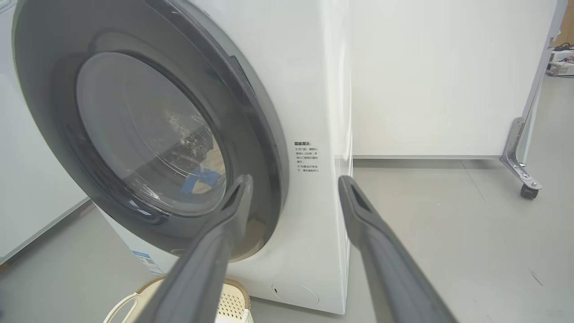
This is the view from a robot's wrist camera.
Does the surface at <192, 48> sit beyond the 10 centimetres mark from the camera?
yes
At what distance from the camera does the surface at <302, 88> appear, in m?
About 0.231 metres.
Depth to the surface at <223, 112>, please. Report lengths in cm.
Close to 24.4 centimetres.
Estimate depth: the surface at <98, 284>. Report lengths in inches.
It's about 25.3 inches away.
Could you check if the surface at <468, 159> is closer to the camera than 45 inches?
yes
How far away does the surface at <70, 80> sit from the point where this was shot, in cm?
Approximately 32.6 centimetres.
